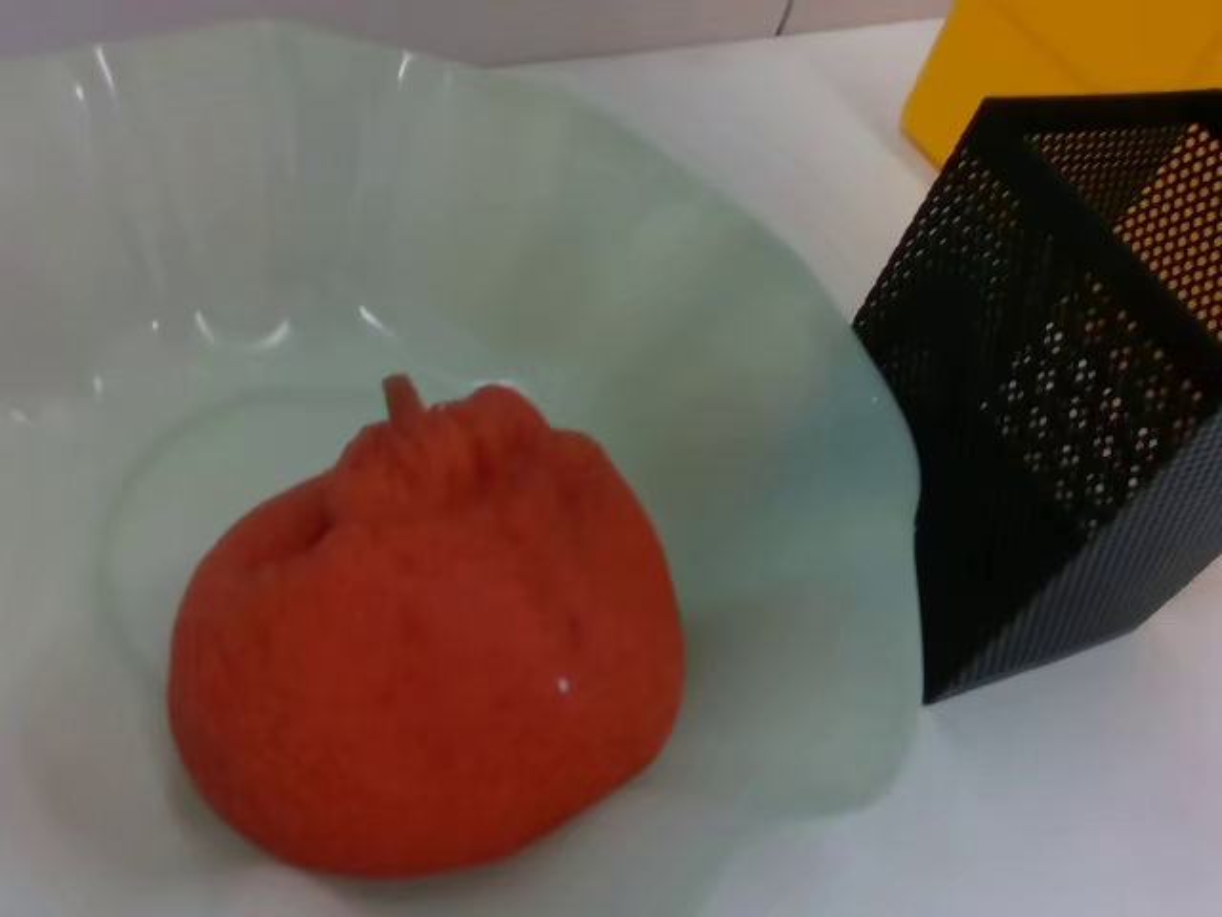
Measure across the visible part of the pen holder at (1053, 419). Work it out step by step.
Physical size: about 12.7 cm
Edges: (1037, 98), (1037, 665)
Size in the image = 665 - 98 = 567 px
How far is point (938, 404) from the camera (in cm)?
24.1
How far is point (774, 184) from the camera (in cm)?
38.6
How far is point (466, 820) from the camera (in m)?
0.178
